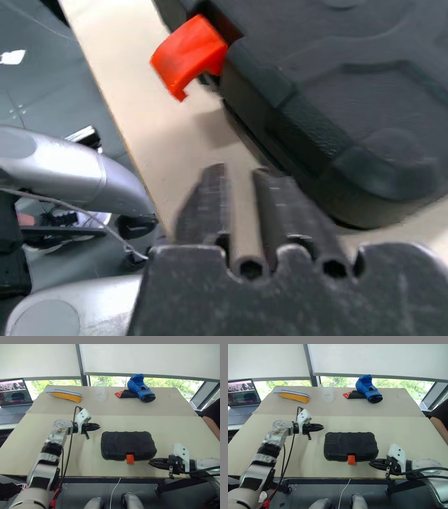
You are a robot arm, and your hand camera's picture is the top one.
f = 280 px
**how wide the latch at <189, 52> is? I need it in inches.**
1.5in wide.

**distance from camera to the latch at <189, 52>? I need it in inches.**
Its depth is about 5.4in.

